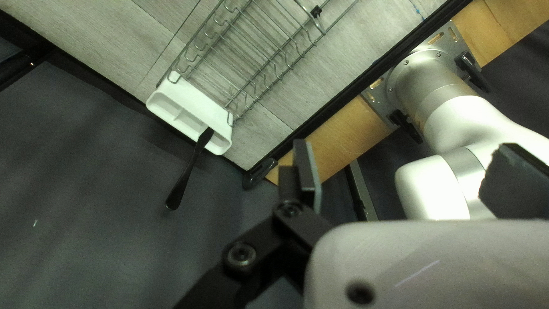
* **depth to the spot at (53, 278):** 38.4 centimetres.
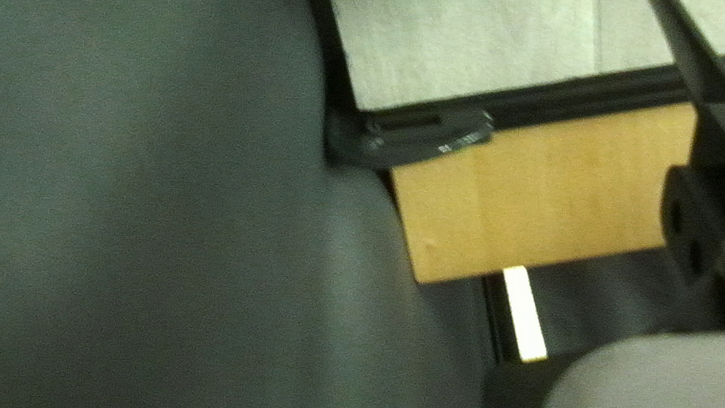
* **depth to the spot at (328, 274):** 39.1 centimetres.
